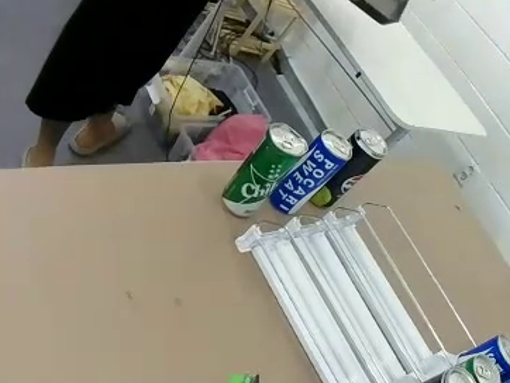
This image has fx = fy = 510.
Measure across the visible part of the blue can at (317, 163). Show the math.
Physical size ≈ 13.8 cm
Edge pixels: (274, 206), (343, 138)
Size in the image = √((343 − 274)² + (206 − 138)²) = 97 px
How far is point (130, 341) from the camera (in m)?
0.47
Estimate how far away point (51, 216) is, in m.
0.49
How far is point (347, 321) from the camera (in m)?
0.66
